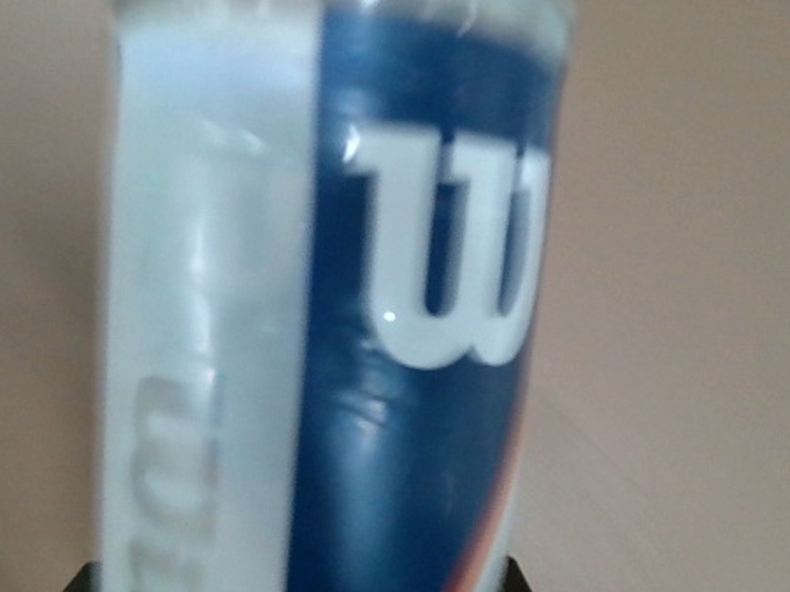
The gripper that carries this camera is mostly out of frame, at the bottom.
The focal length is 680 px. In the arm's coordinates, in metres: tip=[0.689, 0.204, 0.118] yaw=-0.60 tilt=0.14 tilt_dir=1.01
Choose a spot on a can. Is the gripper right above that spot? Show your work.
Can: at (325, 368)
Going straight down, the gripper lands at: (301, 582)
Gap right in the image ≈ 0.008 m
Gap up in the image ≈ 0.053 m
Image right, in the arm's axes = (cos(yaw), sin(yaw)) = (cos(-0.60), sin(-0.60)) = (0.825, -0.565)
Image up, in the arm's axes = (-sin(yaw), cos(yaw)) = (0.565, 0.825)
Move = gap right × image right + gap up × image up = 0.008 × (0.825, -0.565) + 0.053 × (0.565, 0.825) = (0.037, 0.039) m
Target = tip + move = (0.689, 0.204) + (0.037, 0.039) = (0.726, 0.243) m
Distance to move = √(0.037² + 0.039²) = 0.054 m
Lined up (within 0.02 m)? 0.054 ≥ 0.02, so no
